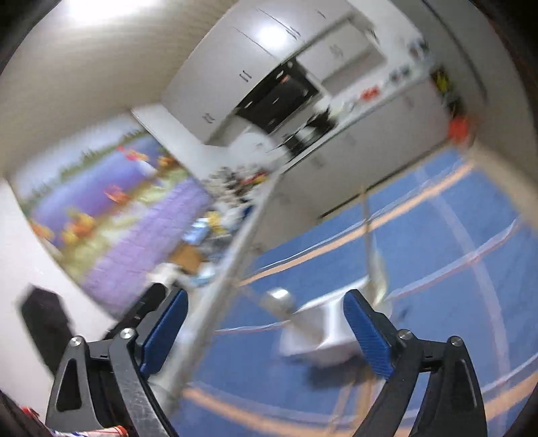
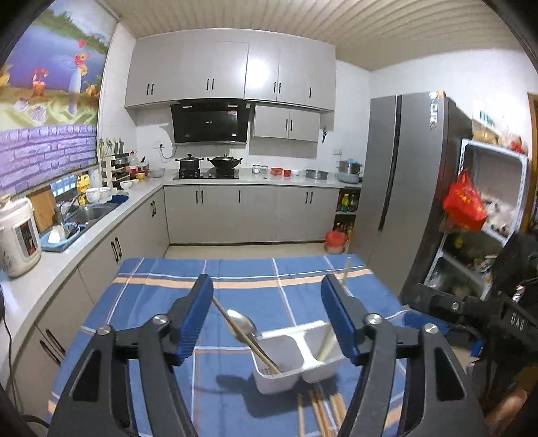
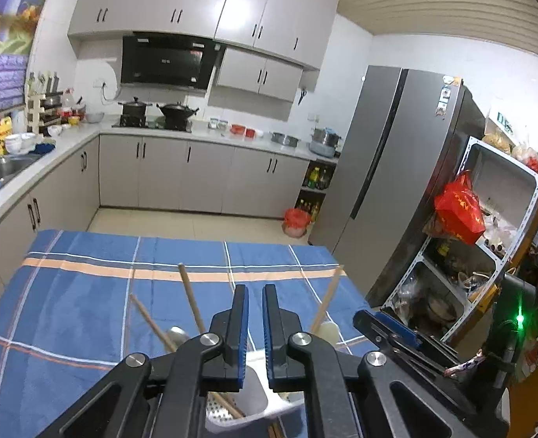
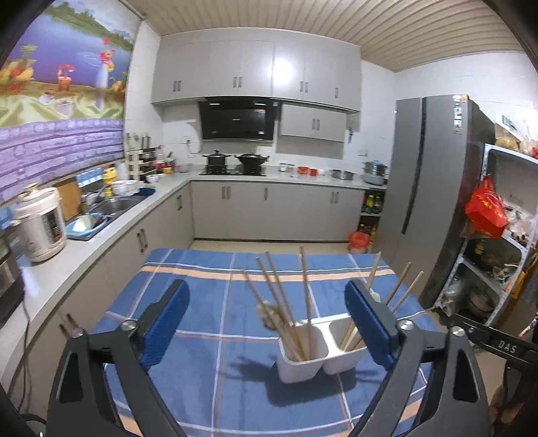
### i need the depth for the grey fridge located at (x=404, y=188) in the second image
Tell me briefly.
1.35 m from the camera.

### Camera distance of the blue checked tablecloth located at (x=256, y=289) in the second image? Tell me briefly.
Around 0.53 m.

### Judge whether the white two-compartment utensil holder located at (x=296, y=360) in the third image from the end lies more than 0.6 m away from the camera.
no

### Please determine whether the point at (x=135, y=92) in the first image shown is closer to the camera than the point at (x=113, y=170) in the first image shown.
no

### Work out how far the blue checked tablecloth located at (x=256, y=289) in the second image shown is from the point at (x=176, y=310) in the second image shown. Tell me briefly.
Close to 0.46 m.

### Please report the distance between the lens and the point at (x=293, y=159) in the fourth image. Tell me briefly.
Around 2.57 m.

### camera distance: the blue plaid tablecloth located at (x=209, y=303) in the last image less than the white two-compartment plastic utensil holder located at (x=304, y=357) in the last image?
no

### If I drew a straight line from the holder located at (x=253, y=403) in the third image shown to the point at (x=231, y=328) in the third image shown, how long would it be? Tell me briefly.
Roughly 0.23 m.

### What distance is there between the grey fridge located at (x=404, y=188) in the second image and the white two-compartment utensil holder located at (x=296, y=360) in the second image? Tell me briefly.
About 1.56 m apart.

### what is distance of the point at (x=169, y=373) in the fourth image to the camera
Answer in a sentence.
The depth is 0.26 m.

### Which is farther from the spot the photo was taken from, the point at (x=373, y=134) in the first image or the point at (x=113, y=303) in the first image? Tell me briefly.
Farther: the point at (x=373, y=134) in the first image

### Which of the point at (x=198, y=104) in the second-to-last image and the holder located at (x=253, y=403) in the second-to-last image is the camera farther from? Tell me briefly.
Probably the point at (x=198, y=104) in the second-to-last image.

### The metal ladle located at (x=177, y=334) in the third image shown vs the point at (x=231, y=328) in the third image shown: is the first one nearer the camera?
no

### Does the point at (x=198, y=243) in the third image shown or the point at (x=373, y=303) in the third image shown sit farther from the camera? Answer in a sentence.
The point at (x=373, y=303) in the third image shown is the more distant one.

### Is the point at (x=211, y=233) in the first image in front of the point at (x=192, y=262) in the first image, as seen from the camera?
no

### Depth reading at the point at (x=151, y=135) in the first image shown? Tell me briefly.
1.79 m or so.

